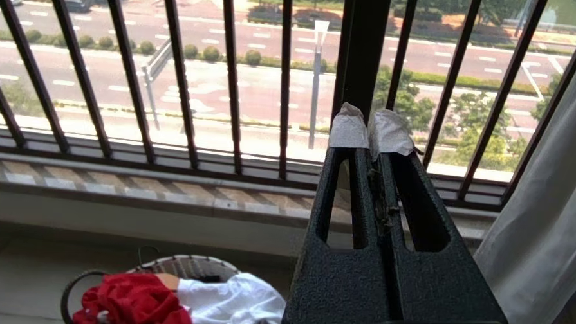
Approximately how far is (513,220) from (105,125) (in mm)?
1173

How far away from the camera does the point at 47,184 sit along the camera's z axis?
136.1 centimetres

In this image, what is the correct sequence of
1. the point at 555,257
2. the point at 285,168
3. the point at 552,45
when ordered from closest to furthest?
the point at 555,257, the point at 552,45, the point at 285,168

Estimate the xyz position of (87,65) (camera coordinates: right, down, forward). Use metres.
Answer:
(-0.539, -0.263, 1.194)

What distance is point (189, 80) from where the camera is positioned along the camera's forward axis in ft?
3.805

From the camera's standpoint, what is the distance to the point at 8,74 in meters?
1.279

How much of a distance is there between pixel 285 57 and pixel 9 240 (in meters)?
1.087

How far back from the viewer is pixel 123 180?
136.2cm

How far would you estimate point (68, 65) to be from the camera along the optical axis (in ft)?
3.967

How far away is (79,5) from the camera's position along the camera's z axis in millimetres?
1061

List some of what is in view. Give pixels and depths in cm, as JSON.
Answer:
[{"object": "white cloth", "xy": [228, 306], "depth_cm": 86.1}, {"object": "white woven laundry basket", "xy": [194, 268], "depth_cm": 91.3}, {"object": "red garment", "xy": [124, 315], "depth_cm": 79.2}]

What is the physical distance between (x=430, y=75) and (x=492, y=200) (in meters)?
0.442

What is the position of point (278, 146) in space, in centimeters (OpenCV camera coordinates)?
(-2.0, -4.4, 127.6)

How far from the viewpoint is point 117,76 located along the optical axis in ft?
3.942

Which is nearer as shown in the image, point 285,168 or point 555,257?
point 555,257

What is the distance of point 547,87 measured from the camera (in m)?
0.975

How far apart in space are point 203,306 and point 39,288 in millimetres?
760

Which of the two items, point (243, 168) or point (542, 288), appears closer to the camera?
point (542, 288)
